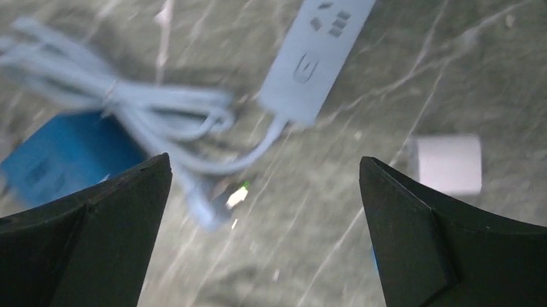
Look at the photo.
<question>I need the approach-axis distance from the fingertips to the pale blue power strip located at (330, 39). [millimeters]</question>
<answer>Approx. 109 millimeters</answer>
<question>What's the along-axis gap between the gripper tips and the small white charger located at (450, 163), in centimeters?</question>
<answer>Approx. 4.5 centimeters</answer>
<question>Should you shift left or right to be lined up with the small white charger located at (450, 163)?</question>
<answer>Right</answer>
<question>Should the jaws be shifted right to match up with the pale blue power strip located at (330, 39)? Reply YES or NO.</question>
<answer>YES</answer>
